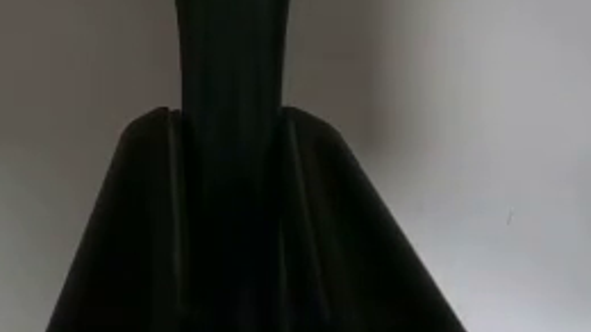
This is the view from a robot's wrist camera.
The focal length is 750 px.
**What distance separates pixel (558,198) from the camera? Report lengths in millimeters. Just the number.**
163

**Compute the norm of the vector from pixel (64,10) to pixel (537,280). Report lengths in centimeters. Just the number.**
11.4

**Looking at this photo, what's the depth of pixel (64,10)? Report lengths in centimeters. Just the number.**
14.6

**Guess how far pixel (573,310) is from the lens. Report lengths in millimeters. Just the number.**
170

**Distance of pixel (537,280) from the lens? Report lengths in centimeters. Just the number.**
16.8

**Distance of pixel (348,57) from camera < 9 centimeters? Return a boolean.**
False

